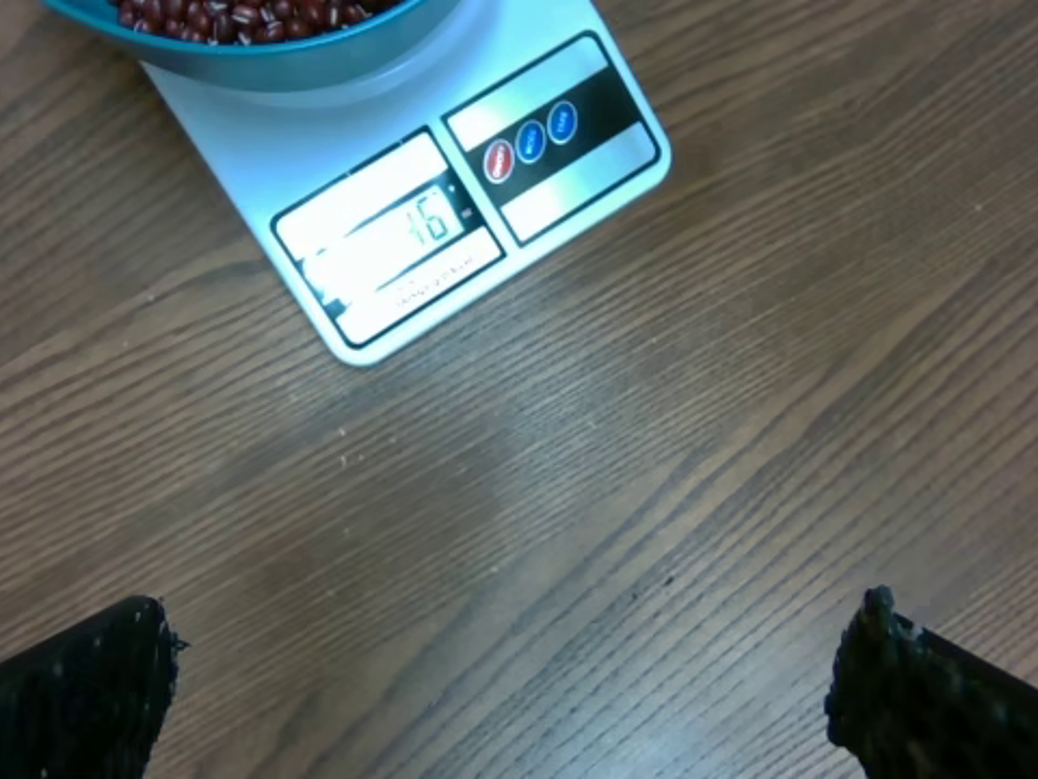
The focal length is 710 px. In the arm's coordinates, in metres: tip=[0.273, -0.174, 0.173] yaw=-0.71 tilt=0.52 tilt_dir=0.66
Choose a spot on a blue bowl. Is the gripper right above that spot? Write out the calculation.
Blue bowl: pixel (314, 63)
Where the gripper would land: (461, 500)
Gap right in the image ≈ -0.047 m
Gap up in the image ≈ 0.133 m
Image right, in the arm's axes = (cos(yaw), sin(yaw)) = (cos(-0.71), sin(-0.71)) = (0.758, -0.652)
Image up, in the arm's axes = (-sin(yaw), cos(yaw)) = (0.652, 0.758)
Move = gap right * image right + gap up * image up = -0.047 * (0.758, -0.652) + 0.133 * (0.652, 0.758) = (0.051, 0.131) m
Target = tip + move = (0.273, -0.174) + (0.051, 0.131) = (0.324, -0.043) m
Distance to move = sqrt(0.051^2 + 0.131^2) = 0.141 m
Lined up (within 0.02 m)? 0.141 >= 0.02, so no
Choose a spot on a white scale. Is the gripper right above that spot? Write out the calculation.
White scale: pixel (411, 176)
Where the gripper would land: (461, 500)
Gap right in the image ≈ -0.021 m
Gap up in the image ≈ 0.121 m
Image right, in the arm's axes = (cos(yaw), sin(yaw)) = (cos(-0.71), sin(-0.71)) = (0.758, -0.652)
Image up, in the arm's axes = (-sin(yaw), cos(yaw)) = (0.652, 0.758)
Move = gap right * image right + gap up * image up = -0.021 * (0.758, -0.652) + 0.121 * (0.652, 0.758) = (0.063, 0.105) m
Target = tip + move = (0.273, -0.174) + (0.063, 0.105) = (0.336, -0.069) m
Distance to move = sqrt(0.063^2 + 0.105^2) = 0.122 m
Lined up (within 0.02 m)? 0.122 >= 0.02, so no
